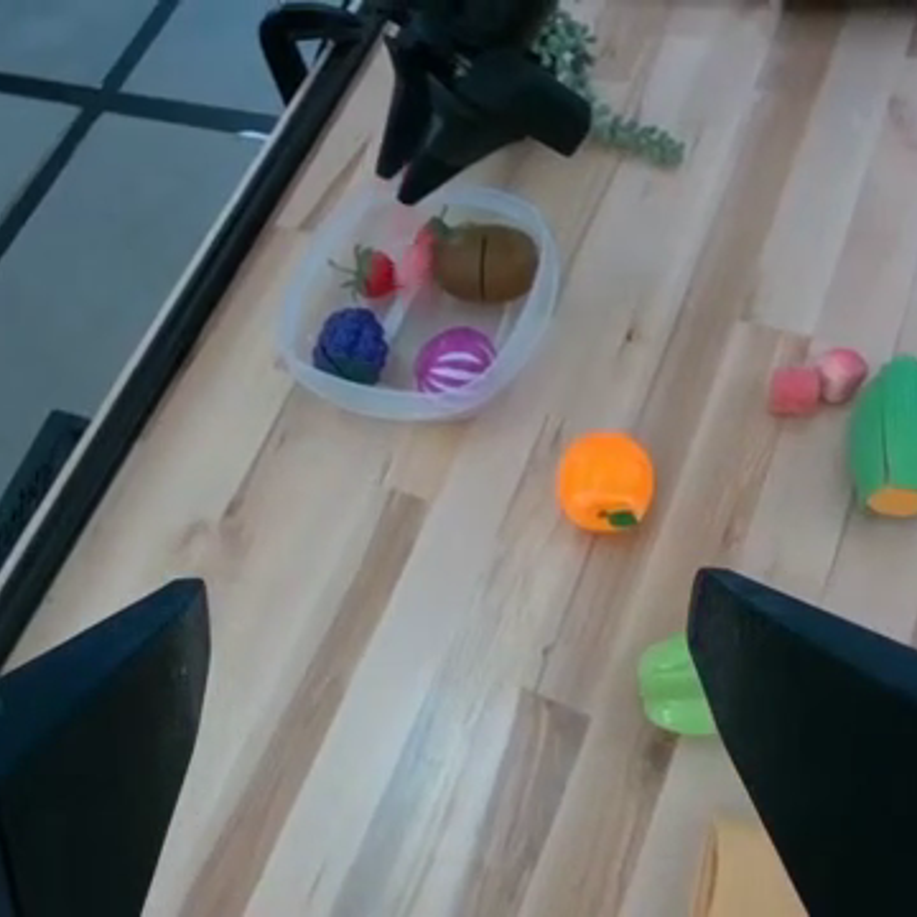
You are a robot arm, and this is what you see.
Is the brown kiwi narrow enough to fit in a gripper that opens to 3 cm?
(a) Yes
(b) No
b
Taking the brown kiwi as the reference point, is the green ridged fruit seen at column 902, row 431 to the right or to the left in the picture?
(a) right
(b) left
a
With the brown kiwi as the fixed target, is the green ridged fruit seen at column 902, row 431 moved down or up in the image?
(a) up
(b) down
a
